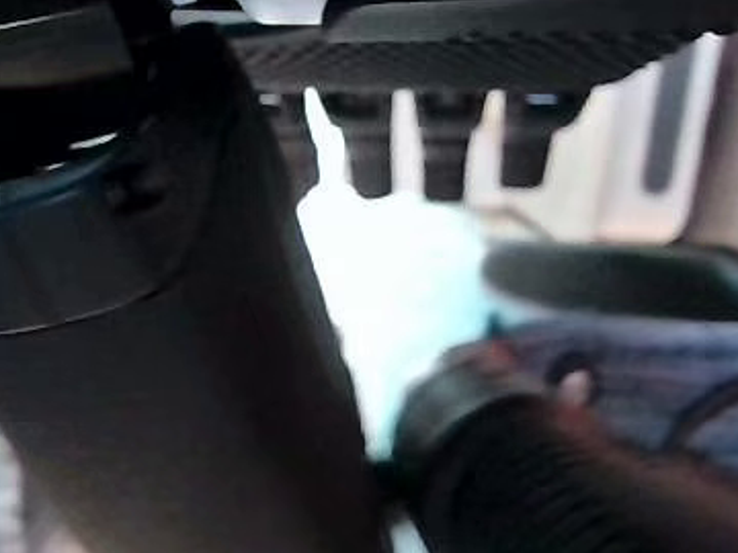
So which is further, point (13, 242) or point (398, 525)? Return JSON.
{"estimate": "point (398, 525)"}
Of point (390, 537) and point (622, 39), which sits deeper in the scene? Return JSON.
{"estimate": "point (390, 537)"}
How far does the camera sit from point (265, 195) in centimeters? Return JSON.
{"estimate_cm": 6.6}
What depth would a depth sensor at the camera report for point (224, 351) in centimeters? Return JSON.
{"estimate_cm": 6.6}
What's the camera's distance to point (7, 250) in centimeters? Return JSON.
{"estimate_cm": 5.7}
